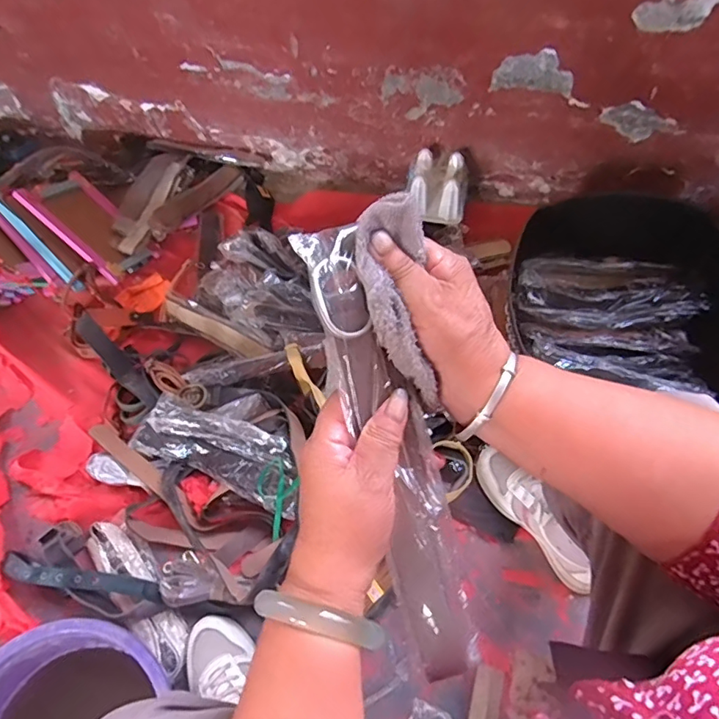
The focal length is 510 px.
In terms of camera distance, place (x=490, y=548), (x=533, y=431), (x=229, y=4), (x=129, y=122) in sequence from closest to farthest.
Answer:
(x=533, y=431) → (x=490, y=548) → (x=229, y=4) → (x=129, y=122)

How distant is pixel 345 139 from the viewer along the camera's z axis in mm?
1064

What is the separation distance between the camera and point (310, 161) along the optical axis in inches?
44.82

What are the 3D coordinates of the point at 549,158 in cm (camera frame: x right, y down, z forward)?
(37.6, -39.6, 101.3)

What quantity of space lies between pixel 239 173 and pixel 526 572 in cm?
99.5

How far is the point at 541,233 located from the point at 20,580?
99.3 cm

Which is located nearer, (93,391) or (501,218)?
(93,391)

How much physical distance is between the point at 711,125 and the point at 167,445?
1.06 meters

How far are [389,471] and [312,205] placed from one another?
922mm

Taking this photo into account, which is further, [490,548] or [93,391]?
[93,391]

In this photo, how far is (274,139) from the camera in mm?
1107

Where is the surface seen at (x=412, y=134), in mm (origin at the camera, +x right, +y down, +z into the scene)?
(106, -449, 1023)

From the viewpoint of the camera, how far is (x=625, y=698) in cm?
22.7

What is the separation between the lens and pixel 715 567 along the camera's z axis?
0.29 meters

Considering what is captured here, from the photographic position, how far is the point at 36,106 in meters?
1.17

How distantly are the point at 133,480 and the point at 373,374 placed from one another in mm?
646

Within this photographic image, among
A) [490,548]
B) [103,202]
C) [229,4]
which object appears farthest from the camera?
[103,202]

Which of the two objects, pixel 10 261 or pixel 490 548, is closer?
pixel 490 548

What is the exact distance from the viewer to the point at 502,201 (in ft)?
3.69

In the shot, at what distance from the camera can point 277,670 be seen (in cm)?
26.2

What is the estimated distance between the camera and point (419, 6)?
813 mm

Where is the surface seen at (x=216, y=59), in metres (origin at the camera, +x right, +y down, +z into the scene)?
(-0.268, -0.565, 0.964)

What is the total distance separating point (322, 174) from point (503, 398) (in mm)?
979
